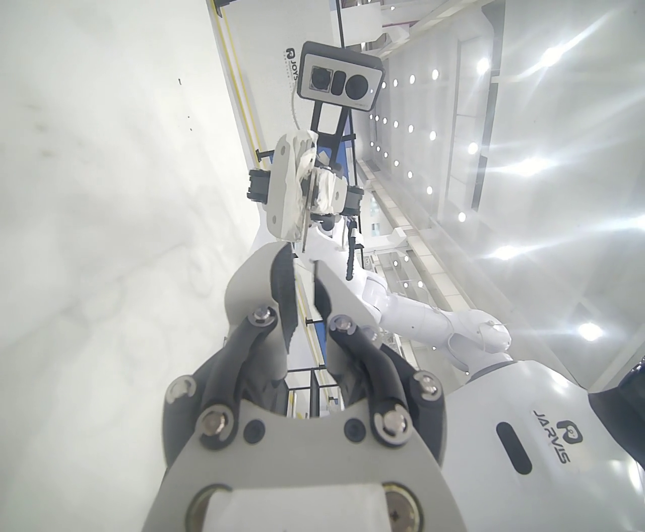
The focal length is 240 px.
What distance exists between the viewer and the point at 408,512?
48 millimetres

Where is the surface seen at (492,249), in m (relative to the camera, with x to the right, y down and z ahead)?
(3.358, -0.311, 4.418)

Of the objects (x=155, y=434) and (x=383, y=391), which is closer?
(x=383, y=391)

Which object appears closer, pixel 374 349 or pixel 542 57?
pixel 374 349

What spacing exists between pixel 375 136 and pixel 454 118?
8.688 feet

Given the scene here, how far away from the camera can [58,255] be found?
5.94 inches

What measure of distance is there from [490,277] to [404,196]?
2.969 meters

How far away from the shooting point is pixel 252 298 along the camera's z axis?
0.098 meters

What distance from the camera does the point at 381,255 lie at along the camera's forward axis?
6.349m

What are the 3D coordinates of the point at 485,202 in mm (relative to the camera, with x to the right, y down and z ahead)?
(3156, -1166, 4318)

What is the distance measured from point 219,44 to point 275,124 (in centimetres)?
87.1

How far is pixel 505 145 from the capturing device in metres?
3.662

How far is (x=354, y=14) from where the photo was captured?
11.989ft

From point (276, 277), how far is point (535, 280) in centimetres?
519.4

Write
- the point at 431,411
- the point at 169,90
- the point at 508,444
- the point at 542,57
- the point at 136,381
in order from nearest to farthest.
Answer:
the point at 431,411, the point at 136,381, the point at 169,90, the point at 508,444, the point at 542,57

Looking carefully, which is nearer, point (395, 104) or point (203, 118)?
point (203, 118)

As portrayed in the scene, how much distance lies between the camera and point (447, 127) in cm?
464.3

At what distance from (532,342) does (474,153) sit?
137.88 inches

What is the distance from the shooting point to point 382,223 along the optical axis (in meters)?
6.502

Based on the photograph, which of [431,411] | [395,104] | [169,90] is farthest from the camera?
[395,104]

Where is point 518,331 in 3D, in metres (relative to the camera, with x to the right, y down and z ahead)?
(3.714, 1.197, 4.188)

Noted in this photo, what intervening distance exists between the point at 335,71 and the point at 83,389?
0.298 metres

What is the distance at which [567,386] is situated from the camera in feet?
1.215
